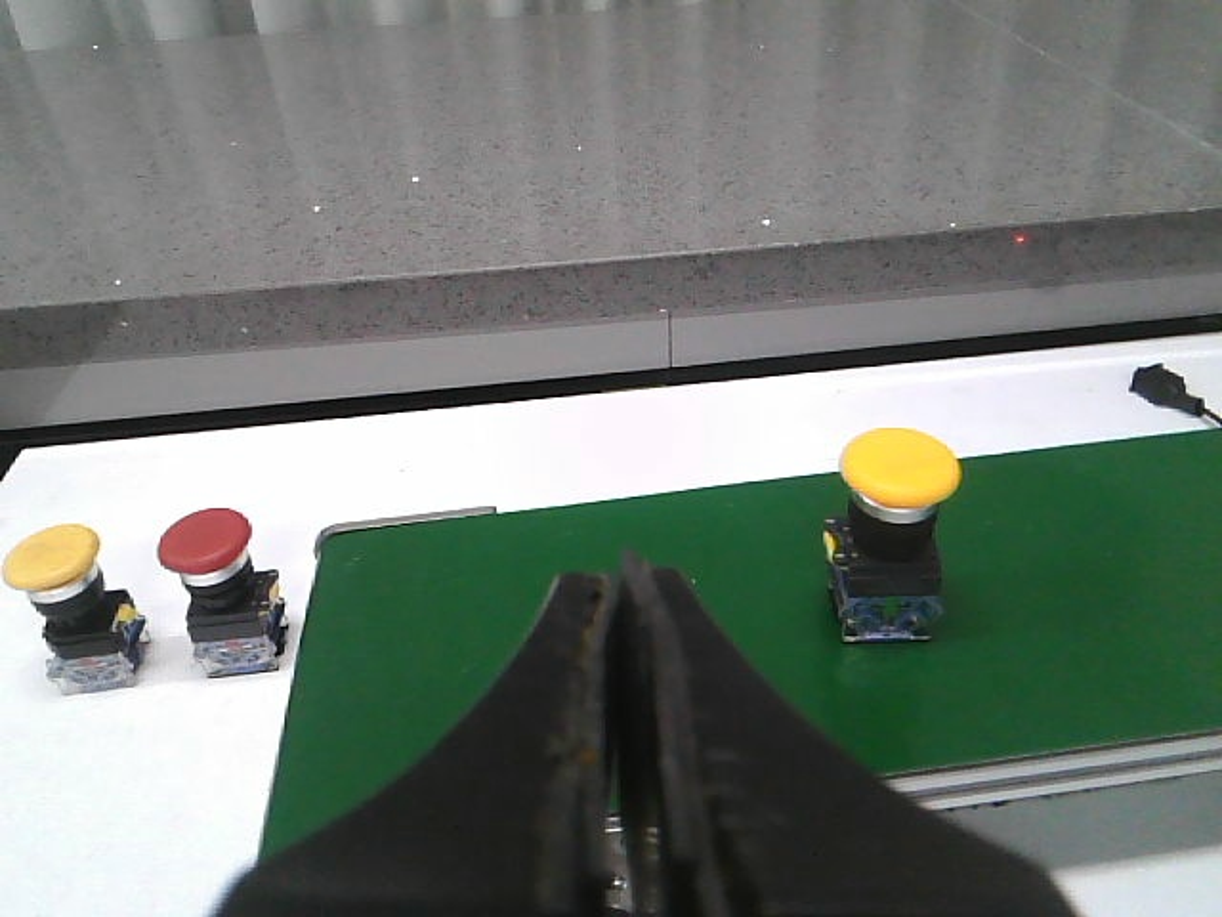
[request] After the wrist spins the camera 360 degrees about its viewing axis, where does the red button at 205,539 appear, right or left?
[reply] Left.
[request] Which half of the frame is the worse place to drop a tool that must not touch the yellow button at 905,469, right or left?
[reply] Right.
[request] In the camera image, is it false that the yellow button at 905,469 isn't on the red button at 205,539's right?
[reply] Yes.
